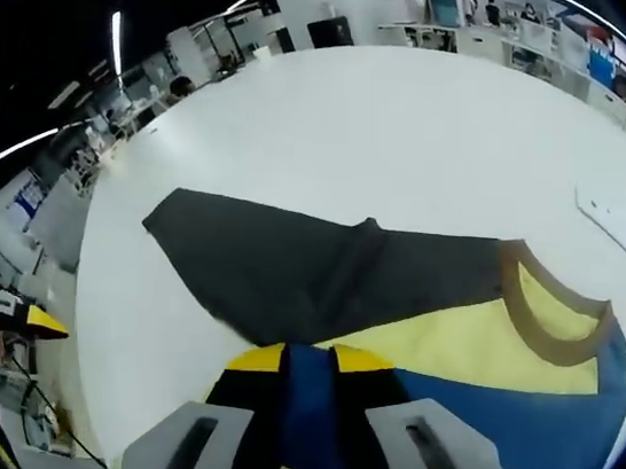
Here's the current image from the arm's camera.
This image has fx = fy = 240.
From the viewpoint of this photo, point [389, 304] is 0.152 meters away.
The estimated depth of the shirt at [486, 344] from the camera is 0.114 meters.
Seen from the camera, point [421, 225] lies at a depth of 0.189 meters.
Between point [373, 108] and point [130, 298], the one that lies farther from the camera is point [373, 108].
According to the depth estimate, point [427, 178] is 0.219 meters from the camera.
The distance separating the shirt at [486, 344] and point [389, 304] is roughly 0.075 meters.
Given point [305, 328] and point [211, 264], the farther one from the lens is point [211, 264].
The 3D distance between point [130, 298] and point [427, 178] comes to 0.367 meters.
